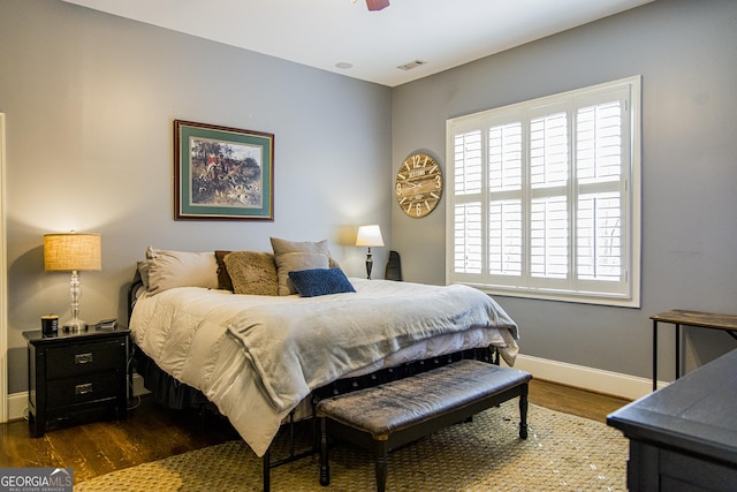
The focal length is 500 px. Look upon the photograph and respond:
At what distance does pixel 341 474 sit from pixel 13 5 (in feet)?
11.8

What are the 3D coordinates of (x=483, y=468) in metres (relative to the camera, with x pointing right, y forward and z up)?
(0.58, 2.52, -1.13)

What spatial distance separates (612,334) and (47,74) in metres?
4.47

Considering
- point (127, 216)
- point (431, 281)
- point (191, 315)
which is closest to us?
point (191, 315)

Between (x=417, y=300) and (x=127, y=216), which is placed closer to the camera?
(x=417, y=300)

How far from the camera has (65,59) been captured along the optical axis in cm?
349

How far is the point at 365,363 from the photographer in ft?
8.14

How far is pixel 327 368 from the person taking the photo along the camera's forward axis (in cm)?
234

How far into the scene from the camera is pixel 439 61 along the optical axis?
470 centimetres

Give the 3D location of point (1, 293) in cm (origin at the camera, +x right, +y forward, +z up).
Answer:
(-240, 325, -31)

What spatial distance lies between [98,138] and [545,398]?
3.79m

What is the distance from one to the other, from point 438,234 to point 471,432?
7.99 ft

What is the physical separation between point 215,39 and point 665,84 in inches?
137

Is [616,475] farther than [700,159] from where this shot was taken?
No

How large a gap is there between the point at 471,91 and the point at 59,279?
379 centimetres

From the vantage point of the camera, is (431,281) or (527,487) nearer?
(527,487)

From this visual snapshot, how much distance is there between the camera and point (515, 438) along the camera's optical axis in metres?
2.90

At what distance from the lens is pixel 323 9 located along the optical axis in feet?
11.8

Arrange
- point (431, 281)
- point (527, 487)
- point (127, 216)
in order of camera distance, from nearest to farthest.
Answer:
point (527, 487) < point (127, 216) < point (431, 281)

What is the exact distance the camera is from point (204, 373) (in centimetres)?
249

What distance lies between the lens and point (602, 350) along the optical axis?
12.5 ft

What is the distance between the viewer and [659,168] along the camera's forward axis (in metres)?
3.50

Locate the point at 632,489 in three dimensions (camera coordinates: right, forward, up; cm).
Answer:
(47, 88, -43)
